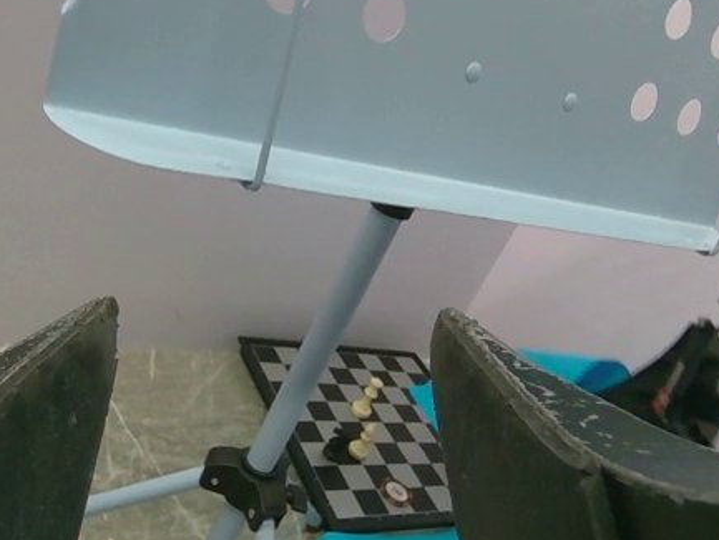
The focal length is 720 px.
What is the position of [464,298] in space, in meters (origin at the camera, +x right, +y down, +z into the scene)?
(0.165, 0.044, 1.170)

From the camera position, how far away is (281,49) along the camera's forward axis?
0.25 meters

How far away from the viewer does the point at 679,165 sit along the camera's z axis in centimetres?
41.7

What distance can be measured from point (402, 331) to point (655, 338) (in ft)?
1.19

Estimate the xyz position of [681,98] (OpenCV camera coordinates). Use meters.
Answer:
(0.172, -0.092, 0.392)

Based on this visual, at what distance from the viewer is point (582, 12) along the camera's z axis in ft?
1.07

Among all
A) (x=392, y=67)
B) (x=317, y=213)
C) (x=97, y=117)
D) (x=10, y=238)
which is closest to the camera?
(x=97, y=117)

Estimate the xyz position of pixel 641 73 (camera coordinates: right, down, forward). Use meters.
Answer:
(0.141, -0.099, 0.366)

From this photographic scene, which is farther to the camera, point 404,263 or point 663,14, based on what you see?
point 404,263

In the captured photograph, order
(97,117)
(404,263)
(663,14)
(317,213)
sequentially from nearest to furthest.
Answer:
(97,117) → (663,14) → (317,213) → (404,263)

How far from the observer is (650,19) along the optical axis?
35.2cm

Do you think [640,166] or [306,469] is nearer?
[640,166]

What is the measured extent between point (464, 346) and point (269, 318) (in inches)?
34.31

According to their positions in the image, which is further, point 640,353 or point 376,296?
point 376,296

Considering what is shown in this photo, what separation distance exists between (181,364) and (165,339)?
40mm

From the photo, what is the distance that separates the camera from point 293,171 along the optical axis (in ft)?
0.83

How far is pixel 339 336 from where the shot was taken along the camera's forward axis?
0.42 metres

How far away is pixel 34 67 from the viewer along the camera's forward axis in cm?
64.6

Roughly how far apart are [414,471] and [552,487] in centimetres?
84.6

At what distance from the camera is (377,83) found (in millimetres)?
282

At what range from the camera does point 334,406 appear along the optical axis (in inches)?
36.65

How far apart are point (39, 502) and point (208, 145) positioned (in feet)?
0.54

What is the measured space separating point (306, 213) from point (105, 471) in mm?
388
